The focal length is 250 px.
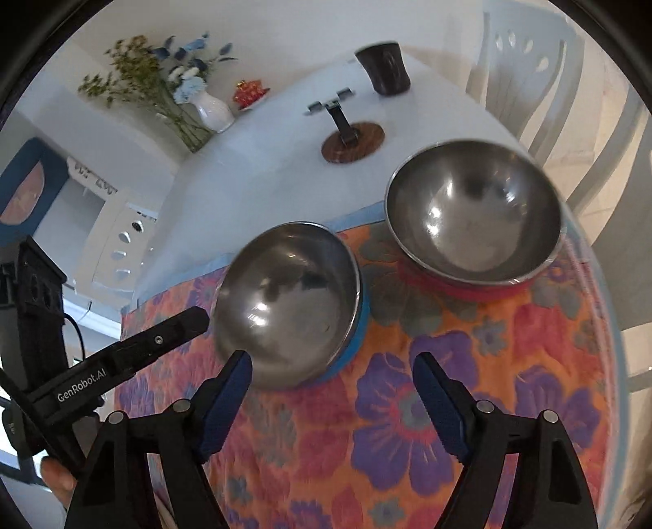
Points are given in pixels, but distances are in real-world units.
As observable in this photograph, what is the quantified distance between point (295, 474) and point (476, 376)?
0.526 feet

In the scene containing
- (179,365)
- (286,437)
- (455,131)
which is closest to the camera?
(286,437)

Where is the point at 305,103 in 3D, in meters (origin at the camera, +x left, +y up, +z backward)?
(0.049, 0.405, -0.438)

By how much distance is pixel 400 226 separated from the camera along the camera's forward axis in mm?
150

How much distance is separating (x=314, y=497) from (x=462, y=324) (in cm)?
17.7

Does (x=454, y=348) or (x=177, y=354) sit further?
(x=177, y=354)

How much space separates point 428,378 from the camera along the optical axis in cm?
9.2

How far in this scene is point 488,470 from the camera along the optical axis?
4.2cm

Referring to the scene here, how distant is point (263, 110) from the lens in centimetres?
53.8

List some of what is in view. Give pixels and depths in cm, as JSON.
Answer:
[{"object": "blue-sided bowl", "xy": [285, 305], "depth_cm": 19.4}, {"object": "red-sided bowl", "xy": [473, 215], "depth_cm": 15.4}]

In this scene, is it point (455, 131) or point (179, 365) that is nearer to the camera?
point (455, 131)

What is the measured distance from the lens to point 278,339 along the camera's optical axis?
18.6cm

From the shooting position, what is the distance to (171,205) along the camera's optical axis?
550mm

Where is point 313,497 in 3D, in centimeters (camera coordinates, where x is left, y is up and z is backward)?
(1.1, -16.9, -15.0)

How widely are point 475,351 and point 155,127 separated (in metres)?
0.971

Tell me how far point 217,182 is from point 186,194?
13.9 centimetres

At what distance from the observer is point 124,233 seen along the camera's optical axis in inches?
21.66

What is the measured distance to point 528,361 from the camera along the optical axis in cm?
12.5
